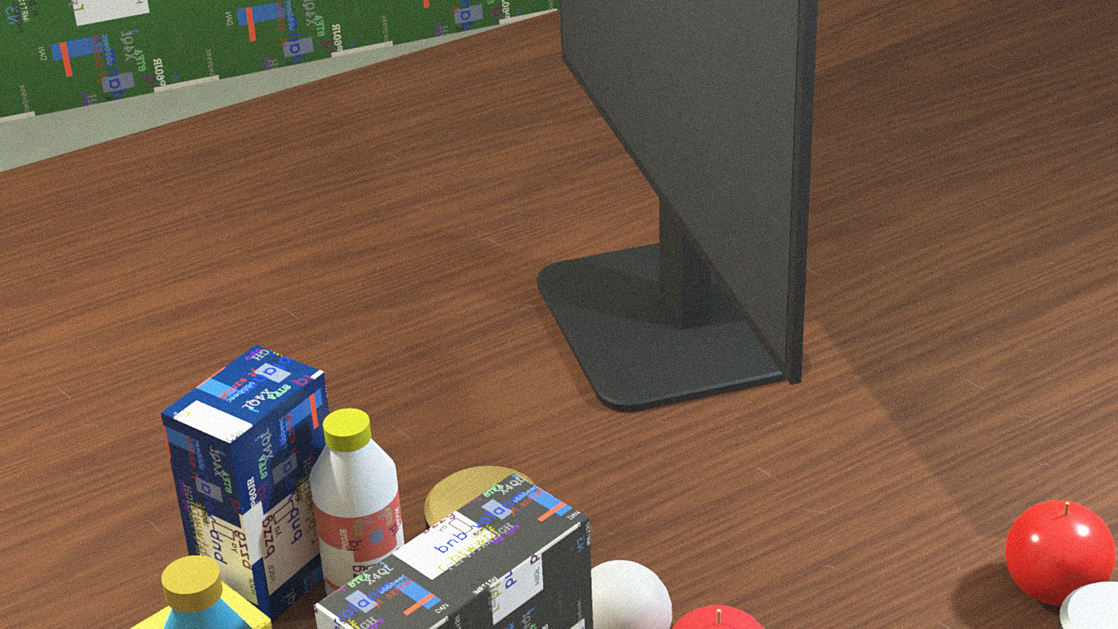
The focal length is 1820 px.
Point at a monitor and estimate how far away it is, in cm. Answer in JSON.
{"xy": [715, 187], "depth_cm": 130.2}
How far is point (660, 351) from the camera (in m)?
1.463
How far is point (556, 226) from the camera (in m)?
1.653
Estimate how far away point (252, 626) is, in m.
1.170
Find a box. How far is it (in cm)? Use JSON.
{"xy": [252, 474], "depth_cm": 116.5}
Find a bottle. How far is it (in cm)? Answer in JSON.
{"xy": [354, 500], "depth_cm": 118.3}
